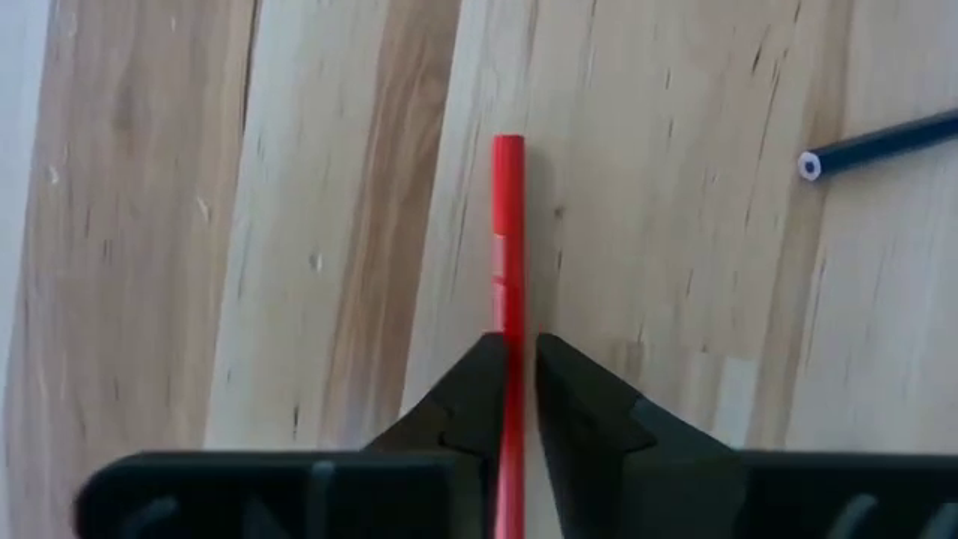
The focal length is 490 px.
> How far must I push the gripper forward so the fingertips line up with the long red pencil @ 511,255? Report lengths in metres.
That'd be 0.006 m.
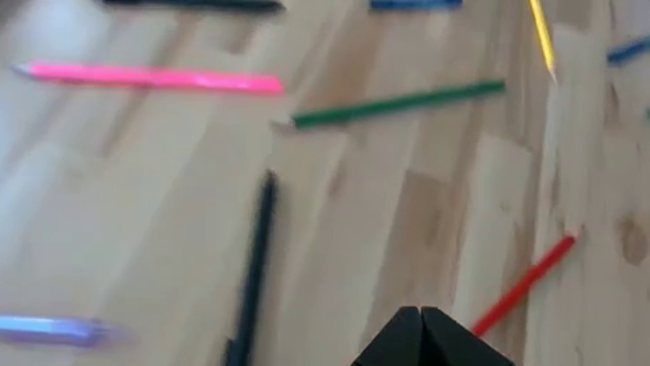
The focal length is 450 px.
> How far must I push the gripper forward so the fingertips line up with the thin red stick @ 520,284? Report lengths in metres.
That'd be 0.143 m.
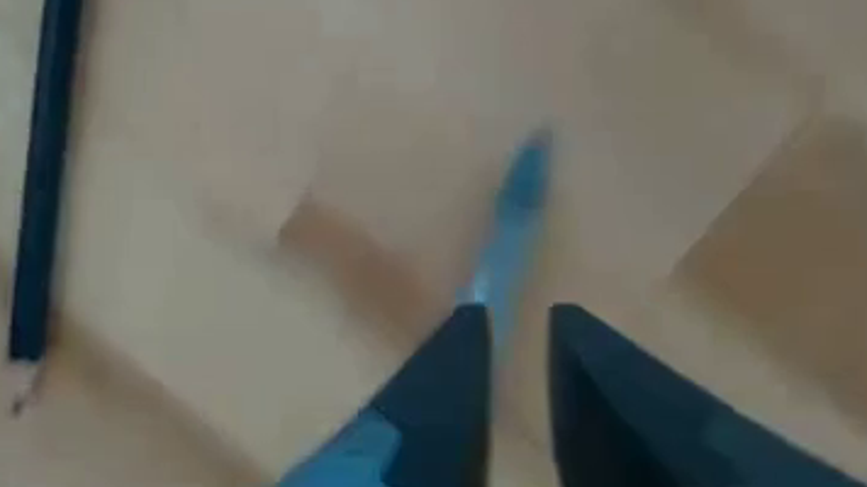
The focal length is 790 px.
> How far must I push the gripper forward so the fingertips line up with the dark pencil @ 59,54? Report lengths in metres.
That'd be 0.064 m.
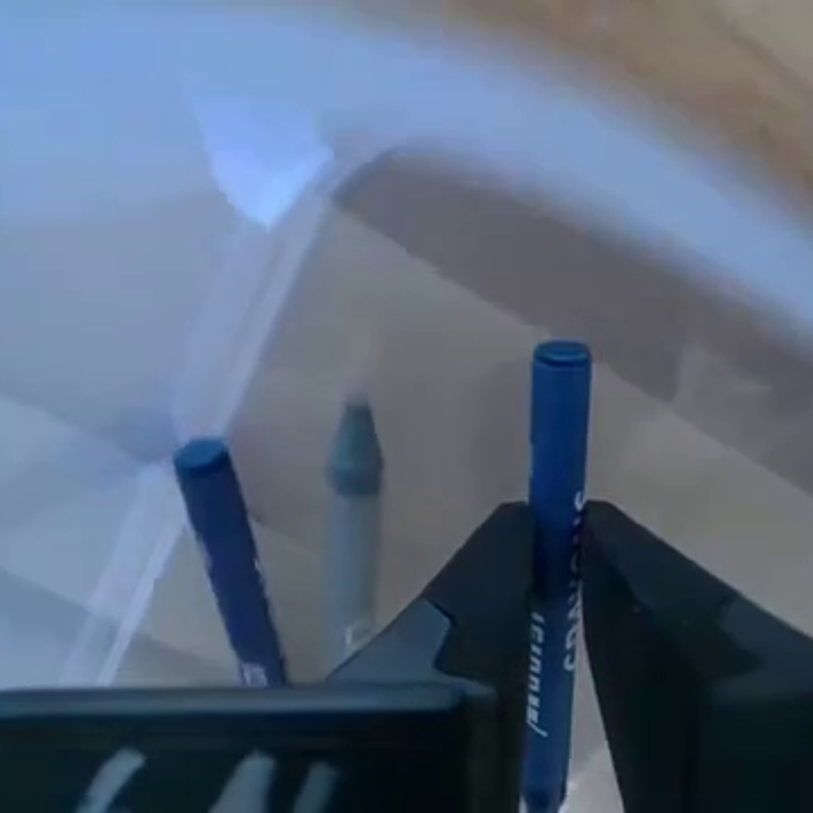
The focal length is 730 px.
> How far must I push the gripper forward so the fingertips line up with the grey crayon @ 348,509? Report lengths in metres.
That'd be 0.008 m.
